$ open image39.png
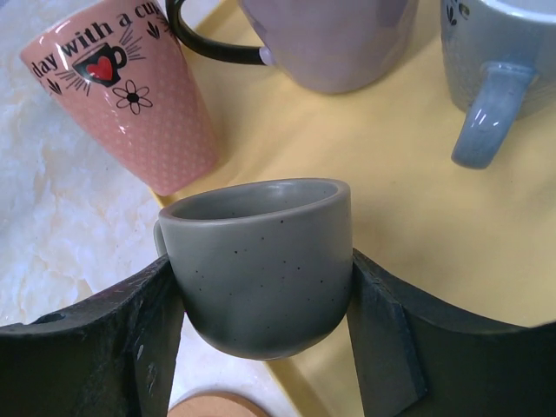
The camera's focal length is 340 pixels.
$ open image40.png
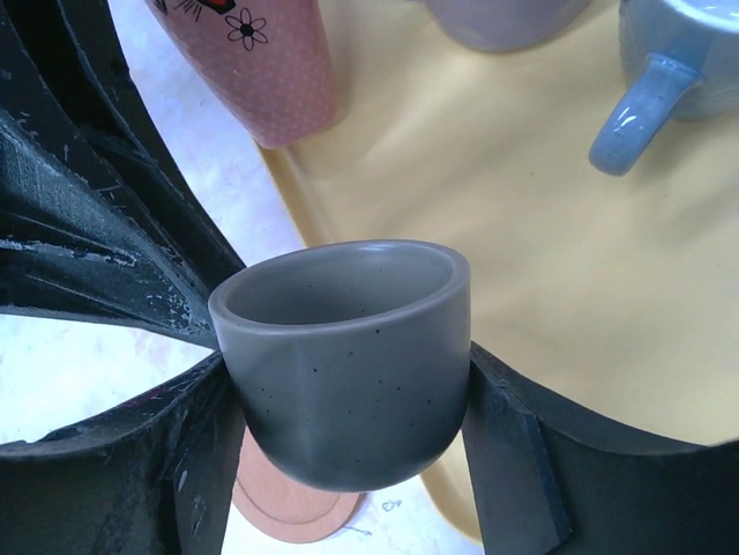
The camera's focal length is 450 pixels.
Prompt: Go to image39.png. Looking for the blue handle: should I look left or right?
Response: right

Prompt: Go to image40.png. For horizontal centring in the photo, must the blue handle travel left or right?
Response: left

